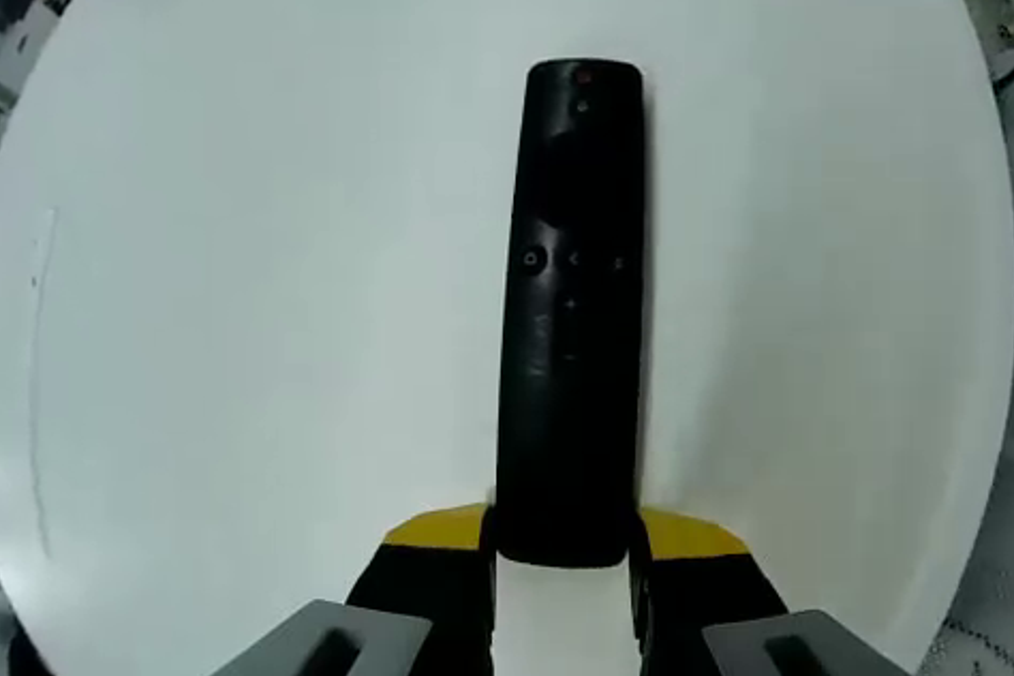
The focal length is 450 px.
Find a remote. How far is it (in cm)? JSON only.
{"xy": [572, 311], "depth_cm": 10.8}
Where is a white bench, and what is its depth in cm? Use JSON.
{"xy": [249, 268], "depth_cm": 13.9}
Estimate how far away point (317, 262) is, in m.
0.14
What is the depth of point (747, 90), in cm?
14.0
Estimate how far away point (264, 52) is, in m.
0.16
